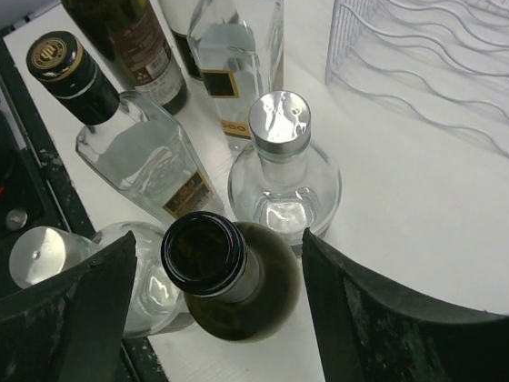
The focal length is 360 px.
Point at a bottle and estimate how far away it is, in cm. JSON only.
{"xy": [109, 7], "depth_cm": 31.1}
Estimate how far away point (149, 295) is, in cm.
26.3
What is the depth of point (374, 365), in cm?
7.5
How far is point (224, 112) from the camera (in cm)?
36.1
